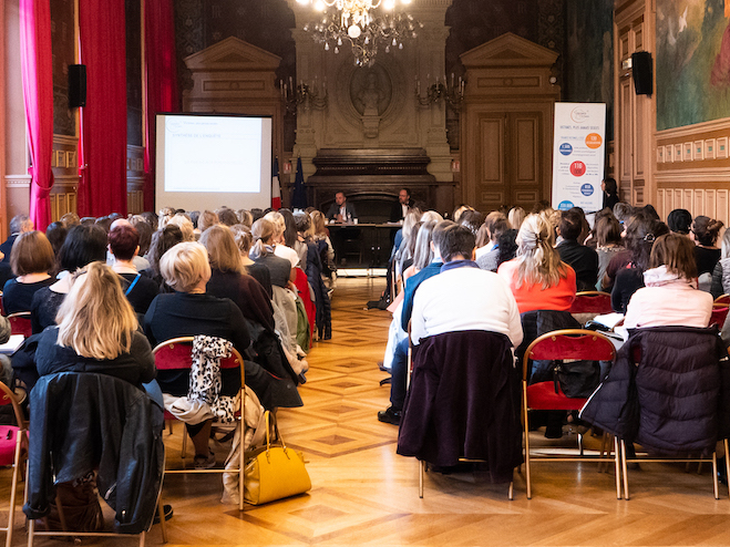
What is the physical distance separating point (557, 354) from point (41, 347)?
2.22m

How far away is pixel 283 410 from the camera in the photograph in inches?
240

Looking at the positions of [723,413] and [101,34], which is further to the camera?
[101,34]

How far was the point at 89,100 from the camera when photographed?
1180 cm

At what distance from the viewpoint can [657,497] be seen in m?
4.34

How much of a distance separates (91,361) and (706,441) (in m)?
2.56

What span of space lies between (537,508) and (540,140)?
532 inches

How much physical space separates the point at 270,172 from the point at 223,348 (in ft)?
31.7

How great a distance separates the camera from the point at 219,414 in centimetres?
415

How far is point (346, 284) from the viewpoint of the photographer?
1384 cm

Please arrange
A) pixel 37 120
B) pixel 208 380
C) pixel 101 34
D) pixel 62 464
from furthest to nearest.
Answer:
pixel 101 34, pixel 37 120, pixel 208 380, pixel 62 464

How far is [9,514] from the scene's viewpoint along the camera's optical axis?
3.62m

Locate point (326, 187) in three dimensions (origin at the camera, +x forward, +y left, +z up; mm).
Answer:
(16682, 688, 1508)

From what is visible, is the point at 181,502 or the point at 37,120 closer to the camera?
the point at 181,502

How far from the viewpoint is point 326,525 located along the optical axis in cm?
395

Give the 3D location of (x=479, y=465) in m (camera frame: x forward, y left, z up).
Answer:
(4.79, -0.55, -0.94)

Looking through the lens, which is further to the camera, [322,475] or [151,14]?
[151,14]

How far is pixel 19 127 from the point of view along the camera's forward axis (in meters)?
10.2

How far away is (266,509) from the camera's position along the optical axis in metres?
4.13

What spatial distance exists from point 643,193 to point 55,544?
10.5 metres

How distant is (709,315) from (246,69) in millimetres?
13569

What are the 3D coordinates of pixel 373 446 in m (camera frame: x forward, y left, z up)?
(5.18, -0.04, -0.92)

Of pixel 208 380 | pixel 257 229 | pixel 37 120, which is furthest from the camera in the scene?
pixel 37 120
